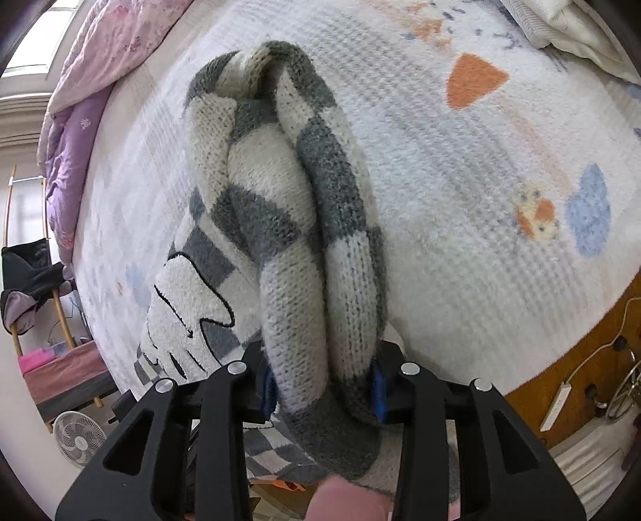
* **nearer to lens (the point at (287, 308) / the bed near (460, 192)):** point at (287, 308)
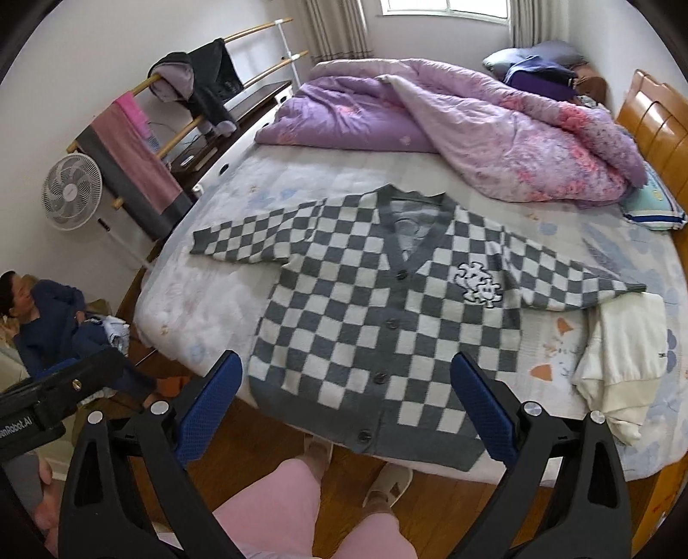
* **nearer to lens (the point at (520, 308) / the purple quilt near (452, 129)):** point at (520, 308)
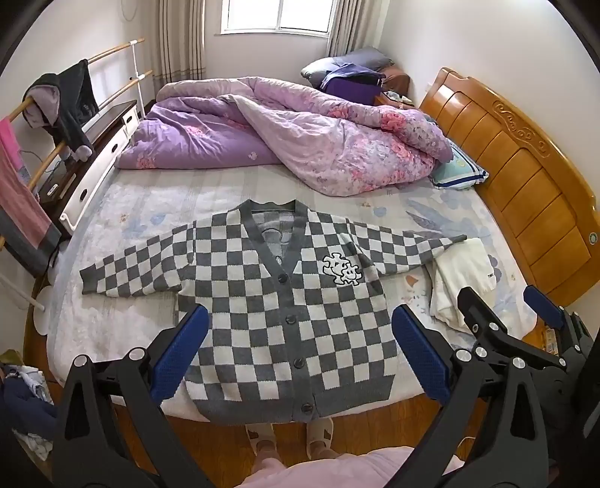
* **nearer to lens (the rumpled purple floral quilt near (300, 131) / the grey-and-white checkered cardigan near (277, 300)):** grey-and-white checkered cardigan
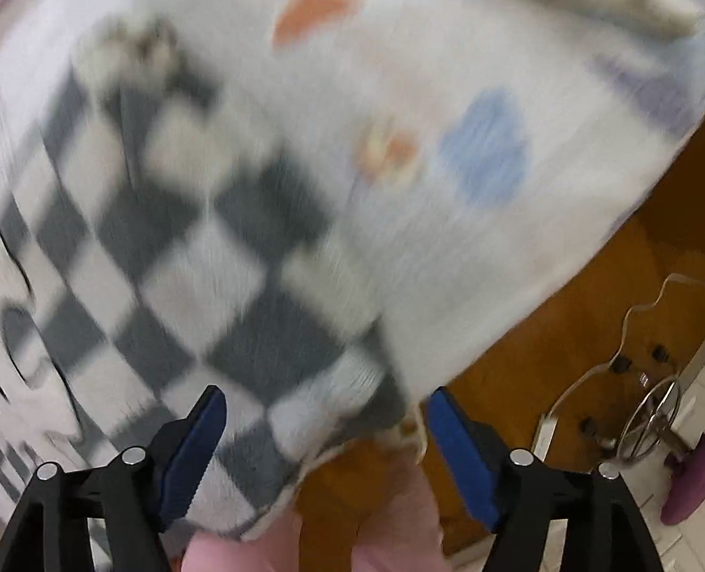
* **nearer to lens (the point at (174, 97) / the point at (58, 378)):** point at (174, 97)
